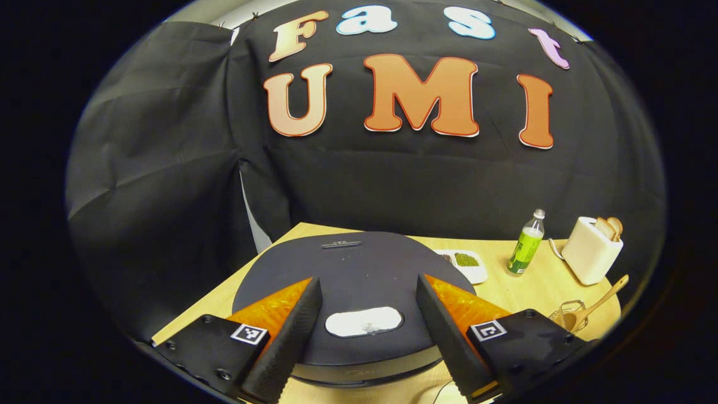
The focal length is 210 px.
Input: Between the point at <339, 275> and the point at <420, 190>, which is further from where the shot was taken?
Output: the point at <420, 190>
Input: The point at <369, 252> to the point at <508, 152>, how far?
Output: 585 millimetres
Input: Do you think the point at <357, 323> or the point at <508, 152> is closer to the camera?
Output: the point at <357, 323>
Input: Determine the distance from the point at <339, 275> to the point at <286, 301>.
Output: 76 millimetres
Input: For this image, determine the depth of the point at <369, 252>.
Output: 220 millimetres
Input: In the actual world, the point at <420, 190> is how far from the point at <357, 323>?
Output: 559 millimetres
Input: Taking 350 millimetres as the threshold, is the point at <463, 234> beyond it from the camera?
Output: yes
